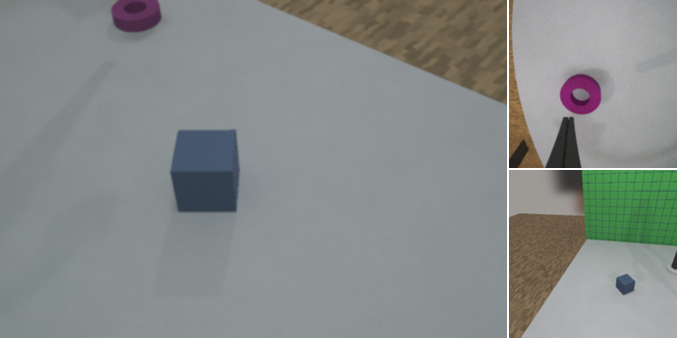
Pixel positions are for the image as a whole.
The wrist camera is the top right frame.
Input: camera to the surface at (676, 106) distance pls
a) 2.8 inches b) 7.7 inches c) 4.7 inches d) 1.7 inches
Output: b
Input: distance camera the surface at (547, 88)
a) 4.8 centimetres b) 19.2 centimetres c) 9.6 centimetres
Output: b
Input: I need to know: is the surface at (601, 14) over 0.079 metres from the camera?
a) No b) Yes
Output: b
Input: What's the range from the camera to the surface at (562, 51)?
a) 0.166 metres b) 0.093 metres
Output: a
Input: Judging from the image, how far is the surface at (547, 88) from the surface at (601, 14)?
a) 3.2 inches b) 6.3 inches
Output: b
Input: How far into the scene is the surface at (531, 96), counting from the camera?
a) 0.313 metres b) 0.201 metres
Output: b
